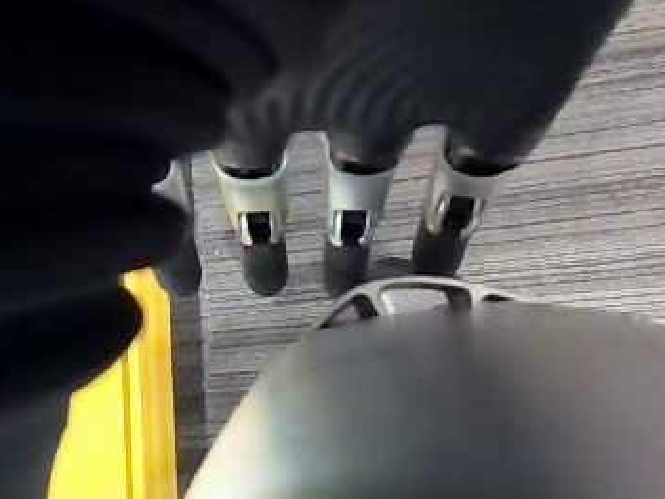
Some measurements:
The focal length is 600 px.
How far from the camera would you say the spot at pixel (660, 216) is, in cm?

63.1 cm

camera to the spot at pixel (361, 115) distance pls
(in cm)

11.1 cm

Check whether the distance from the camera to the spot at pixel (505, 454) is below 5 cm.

Nope

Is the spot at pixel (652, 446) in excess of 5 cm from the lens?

Yep

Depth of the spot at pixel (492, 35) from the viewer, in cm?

9.1 cm

